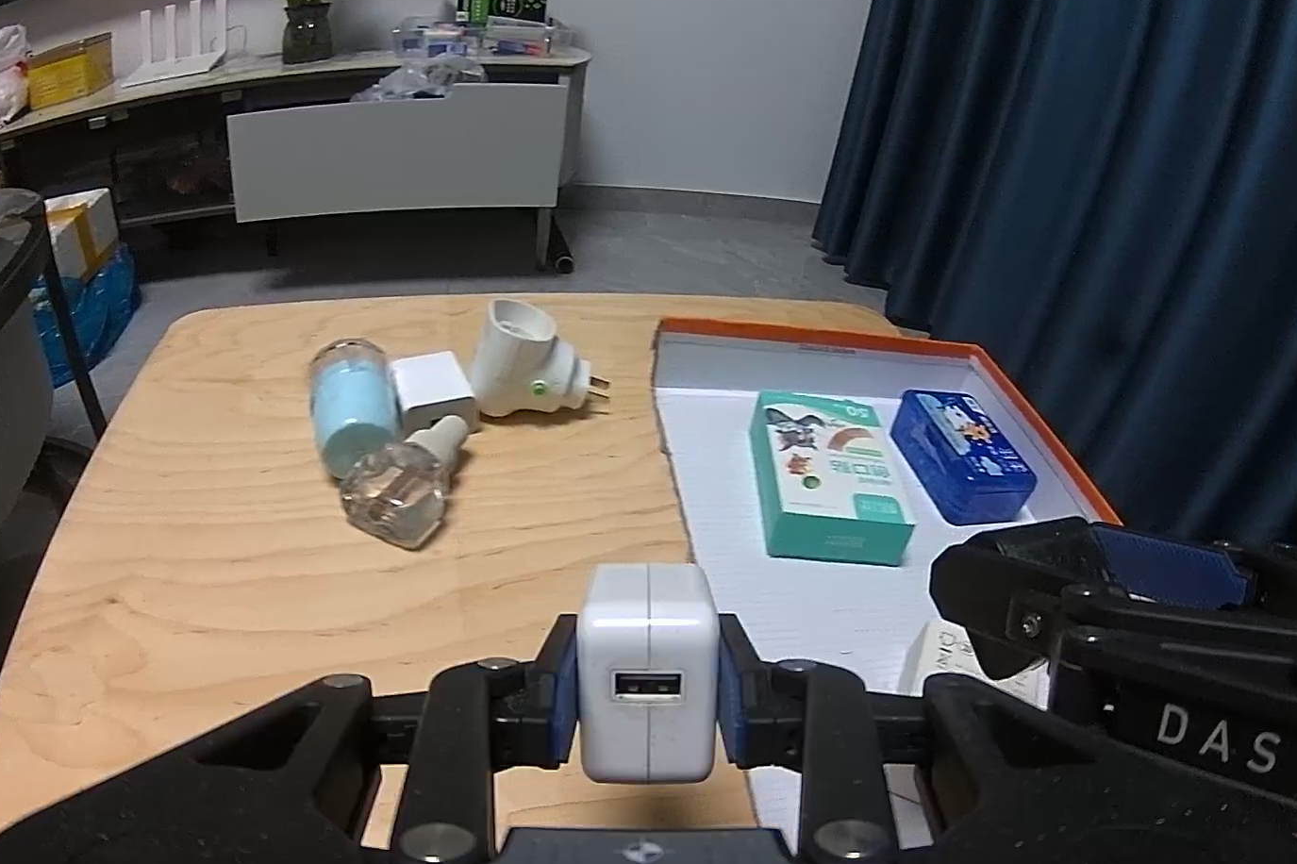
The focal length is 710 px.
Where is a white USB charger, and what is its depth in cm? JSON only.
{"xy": [649, 668], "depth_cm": 12.7}
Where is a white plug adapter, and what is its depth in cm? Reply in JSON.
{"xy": [524, 375], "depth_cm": 36.7}
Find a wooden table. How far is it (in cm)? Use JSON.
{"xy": [208, 583], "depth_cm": 27.3}
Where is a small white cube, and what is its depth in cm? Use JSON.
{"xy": [432, 394], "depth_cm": 36.1}
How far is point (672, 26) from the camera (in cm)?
140.9
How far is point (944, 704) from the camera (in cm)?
8.7
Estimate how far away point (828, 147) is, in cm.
169.3
